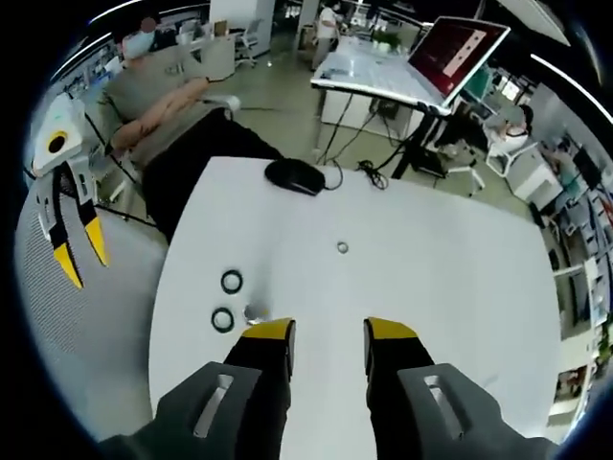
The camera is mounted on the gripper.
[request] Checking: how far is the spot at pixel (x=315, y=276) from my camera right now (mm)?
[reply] That's 285 mm.
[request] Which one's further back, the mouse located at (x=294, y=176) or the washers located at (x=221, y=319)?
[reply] The mouse, it's more distant.
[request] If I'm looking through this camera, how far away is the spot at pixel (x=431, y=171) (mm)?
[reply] Maybe 1609 mm.
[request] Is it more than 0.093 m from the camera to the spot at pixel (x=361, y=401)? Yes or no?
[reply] Yes
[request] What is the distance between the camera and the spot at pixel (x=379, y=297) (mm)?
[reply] Estimated at 282 mm.
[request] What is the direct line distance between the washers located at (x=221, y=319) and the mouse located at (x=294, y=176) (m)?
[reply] roughly 0.252 m
